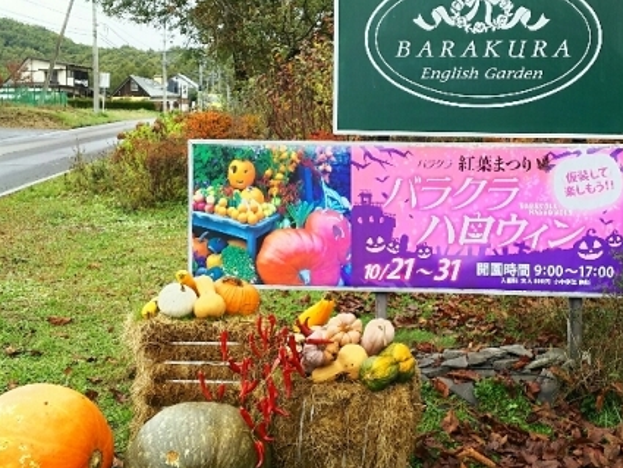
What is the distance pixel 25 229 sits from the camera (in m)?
11.8

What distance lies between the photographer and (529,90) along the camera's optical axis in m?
5.49

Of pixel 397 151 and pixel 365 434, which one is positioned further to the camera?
pixel 397 151

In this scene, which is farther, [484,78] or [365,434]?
[484,78]

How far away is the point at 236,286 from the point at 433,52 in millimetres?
1983

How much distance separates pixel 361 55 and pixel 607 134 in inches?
64.1

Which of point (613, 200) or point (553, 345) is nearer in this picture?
point (613, 200)

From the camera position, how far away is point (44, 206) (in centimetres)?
1406

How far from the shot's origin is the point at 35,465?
3.86 m

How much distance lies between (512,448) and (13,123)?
45251 millimetres

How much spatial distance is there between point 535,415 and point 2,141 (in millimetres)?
30421

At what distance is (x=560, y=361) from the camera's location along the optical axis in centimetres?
554

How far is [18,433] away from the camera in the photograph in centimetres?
393

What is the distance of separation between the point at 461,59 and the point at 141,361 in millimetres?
2629

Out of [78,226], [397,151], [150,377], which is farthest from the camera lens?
[78,226]

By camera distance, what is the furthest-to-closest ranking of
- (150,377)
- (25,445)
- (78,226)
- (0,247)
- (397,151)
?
(78,226), (0,247), (397,151), (150,377), (25,445)

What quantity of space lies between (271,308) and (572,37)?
3.67m

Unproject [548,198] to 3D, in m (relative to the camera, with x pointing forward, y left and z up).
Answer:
(5.39, -1.44, 0.21)

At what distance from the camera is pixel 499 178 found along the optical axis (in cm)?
541

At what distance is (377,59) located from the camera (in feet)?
18.7

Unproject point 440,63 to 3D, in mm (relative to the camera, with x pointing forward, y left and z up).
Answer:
(5609, -806, 1067)

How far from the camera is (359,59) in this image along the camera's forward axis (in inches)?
226

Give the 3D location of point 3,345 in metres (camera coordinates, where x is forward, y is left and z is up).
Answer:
(6.56, 2.10, -0.76)
